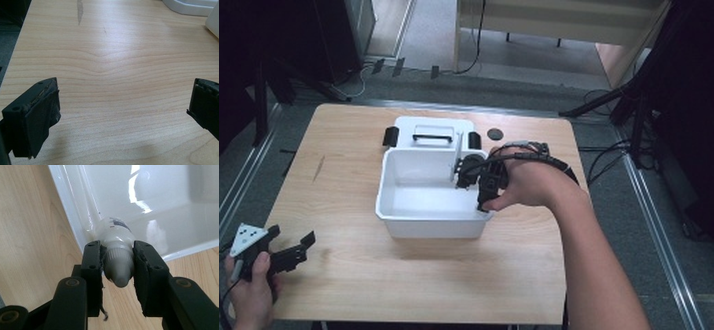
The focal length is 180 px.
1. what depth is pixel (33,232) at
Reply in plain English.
Roughly 0.242 m from the viewpoint.
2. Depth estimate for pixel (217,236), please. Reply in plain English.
Looks like 0.135 m.
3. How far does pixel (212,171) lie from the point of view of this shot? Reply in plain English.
Its depth is about 0.229 m.
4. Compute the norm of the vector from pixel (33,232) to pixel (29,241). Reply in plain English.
roughly 0.015 m
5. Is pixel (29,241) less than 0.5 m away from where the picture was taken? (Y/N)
Y
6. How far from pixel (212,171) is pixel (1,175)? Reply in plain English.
Looks like 0.272 m.
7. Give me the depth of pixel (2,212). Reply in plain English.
Approximately 0.230 m.
